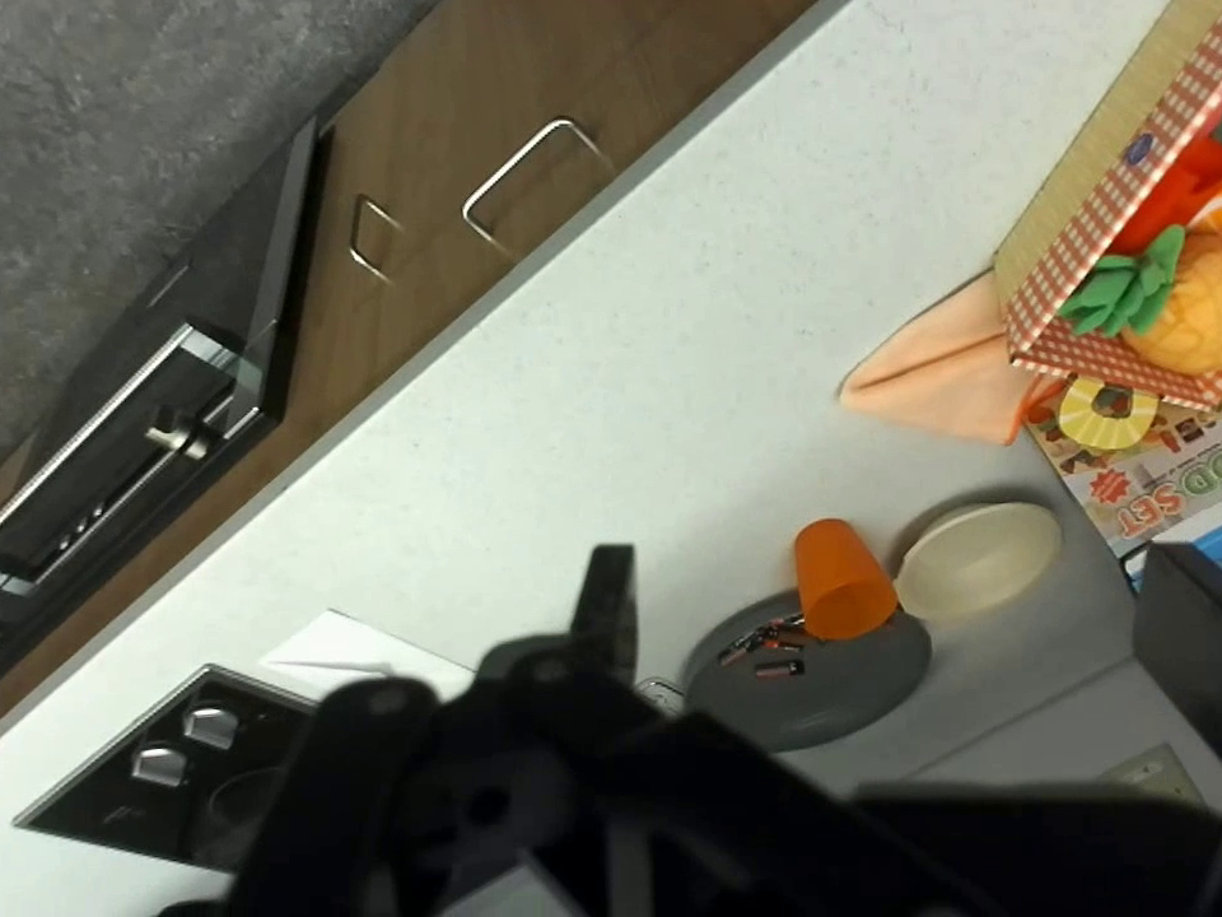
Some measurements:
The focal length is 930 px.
(1) Camera stays still; the cream bowl located at (x=983, y=559) moves. Right or left to be horizontally centred?
A. left B. right
Solution: A. left
(2) Is the orange cup less wide than 4 centimeters?
A. Yes B. No
Solution: B. No
(3) what's the camera-frame offset from the orange cup located at (x=836, y=573) to the cream bowl located at (x=983, y=559) (left/right, up/down, forward/back)?
A. 14.6 centimeters left, 0.3 centimeters up and 8.0 centimeters forward B. 14.6 centimeters right, 0.3 centimeters up and 8.0 centimeters forward
Solution: B. 14.6 centimeters right, 0.3 centimeters up and 8.0 centimeters forward
(4) From the grey plate located at (x=810, y=701) to the orange cup located at (x=836, y=573): what is the 3D move in camera-relative left/right, up/down and forward/back?
A. 0.3 centimeters right, 14.9 centimeters up and 16.5 centimeters back B. 0.3 centimeters right, 14.9 centimeters down and 16.5 centimeters back
Solution: A. 0.3 centimeters right, 14.9 centimeters up and 16.5 centimeters back
